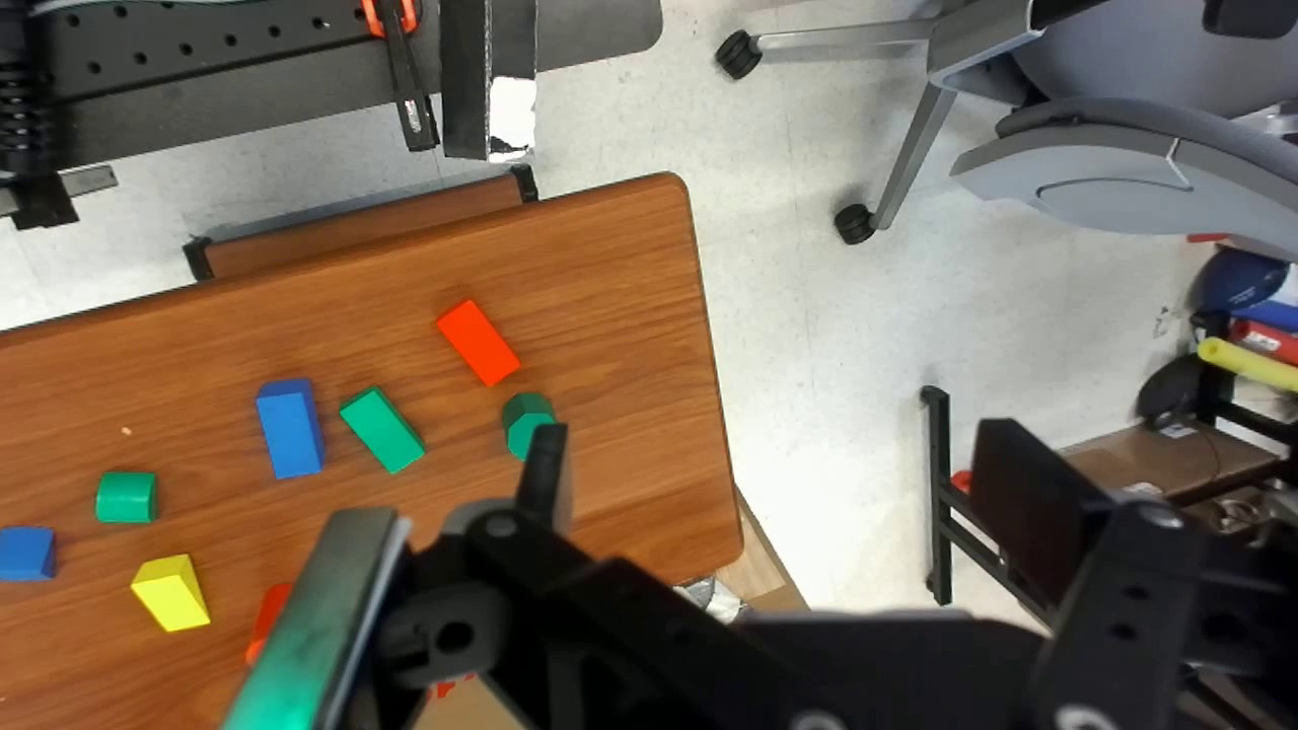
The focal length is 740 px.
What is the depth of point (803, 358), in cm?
142.2
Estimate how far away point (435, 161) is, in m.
1.151
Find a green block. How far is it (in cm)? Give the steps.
Pixel: (371, 417)
Edges: (355, 397), (410, 463)
Apparent size = sqrt((410 - 355)**2 + (463 - 397)**2) = 86 px
Physical size ~ 6.0 cm
Distance = focal length * physical size / apparent size = 740 * 6.0 / 86 = 51.6 cm
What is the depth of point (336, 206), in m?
1.136
